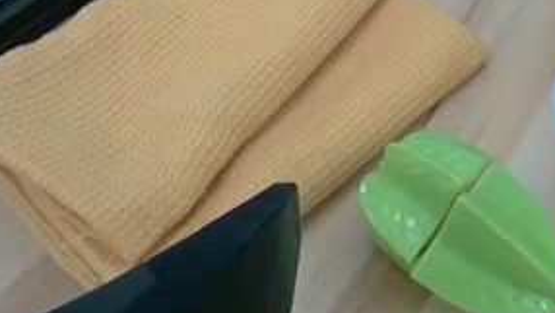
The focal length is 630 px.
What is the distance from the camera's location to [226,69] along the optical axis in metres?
0.252

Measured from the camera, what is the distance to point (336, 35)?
0.880ft

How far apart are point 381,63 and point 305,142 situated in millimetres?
52

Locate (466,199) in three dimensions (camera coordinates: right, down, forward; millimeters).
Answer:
(61, 14, 199)

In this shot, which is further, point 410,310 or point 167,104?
point 167,104

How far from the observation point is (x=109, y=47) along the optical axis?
268 millimetres

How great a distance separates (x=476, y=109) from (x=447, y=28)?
41mm

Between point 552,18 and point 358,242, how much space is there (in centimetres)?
15.5

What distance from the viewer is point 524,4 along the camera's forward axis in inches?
11.75

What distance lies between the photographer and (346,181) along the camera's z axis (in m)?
0.251

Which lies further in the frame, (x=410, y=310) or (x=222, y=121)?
(x=222, y=121)

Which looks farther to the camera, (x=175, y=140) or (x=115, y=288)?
(x=175, y=140)

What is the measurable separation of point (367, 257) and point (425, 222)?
0.127 ft

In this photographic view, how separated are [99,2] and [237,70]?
0.239 feet

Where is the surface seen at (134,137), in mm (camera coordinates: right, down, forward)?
(-50, -8, 242)

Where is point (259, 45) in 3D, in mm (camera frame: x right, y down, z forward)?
(-7, -45, 258)

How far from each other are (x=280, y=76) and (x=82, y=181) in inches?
3.18

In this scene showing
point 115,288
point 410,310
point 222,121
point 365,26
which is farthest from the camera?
point 365,26

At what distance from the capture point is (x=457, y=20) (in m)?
0.298

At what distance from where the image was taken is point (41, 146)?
233 mm

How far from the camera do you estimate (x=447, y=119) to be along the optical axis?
0.263 metres

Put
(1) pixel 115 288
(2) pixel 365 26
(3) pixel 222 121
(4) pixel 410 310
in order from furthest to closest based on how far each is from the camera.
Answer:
(2) pixel 365 26, (3) pixel 222 121, (4) pixel 410 310, (1) pixel 115 288

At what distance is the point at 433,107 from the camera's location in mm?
268
